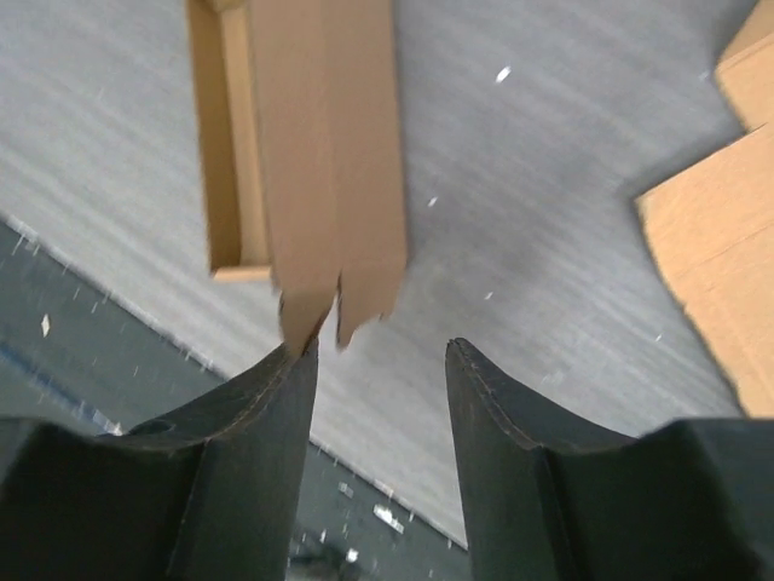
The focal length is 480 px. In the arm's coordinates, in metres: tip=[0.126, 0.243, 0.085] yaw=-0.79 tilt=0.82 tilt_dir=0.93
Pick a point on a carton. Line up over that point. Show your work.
Carton: pixel (708, 218)
Spot straight below the gripper: (407, 318)
Offset right in the image ≈ 0.124 m
Offset up in the image ≈ 0.046 m
Image right, in the arm's axes = (cos(yaw), sin(yaw)) = (cos(-0.79), sin(-0.79)) = (0.704, -0.710)
Image up, in the arm's axes = (-sin(yaw), cos(yaw)) = (0.710, 0.704)
Move = offset right × image right + offset up × image up = 0.124 × (0.704, -0.710) + 0.046 × (0.710, 0.704) = (0.120, -0.056) m
Target = tip + move = (0.126, 0.243) + (0.120, -0.056) = (0.246, 0.187) m
Distance to move = √(0.120² + (-0.056)²) = 0.132 m
Lined up before moving (within 0.02 m)? 0.132 ≥ 0.02, so no
